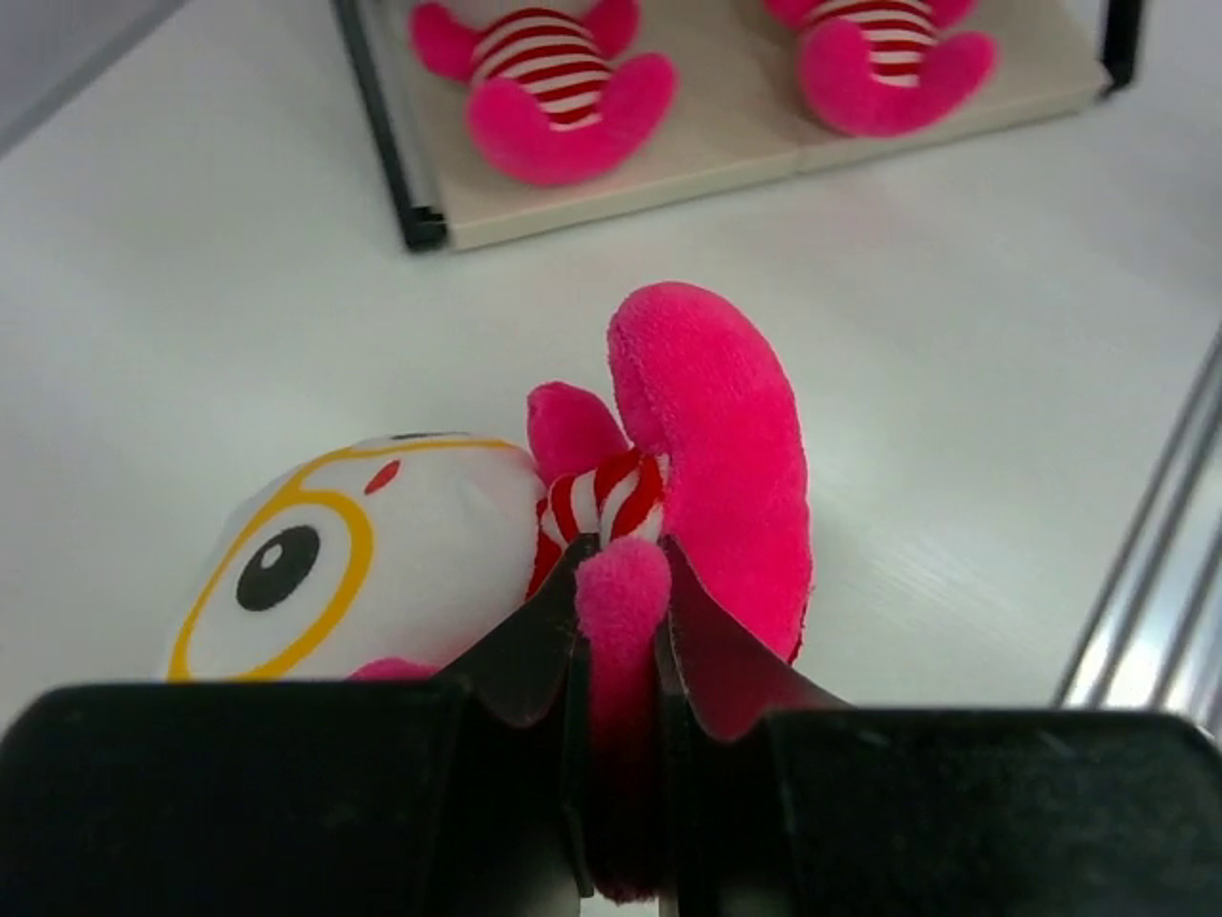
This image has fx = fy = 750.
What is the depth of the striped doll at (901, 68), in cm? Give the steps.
Actual size ~ 10.8 cm
Edge pixels: (799, 68), (991, 68)
Size in pixels = 991 - 799 = 192 px
Depth = focal length * actual size / size in pixels = 750 * 10.8 / 192 = 42.2 cm
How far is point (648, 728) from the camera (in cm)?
9.2
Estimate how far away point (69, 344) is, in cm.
42.4
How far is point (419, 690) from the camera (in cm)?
4.1
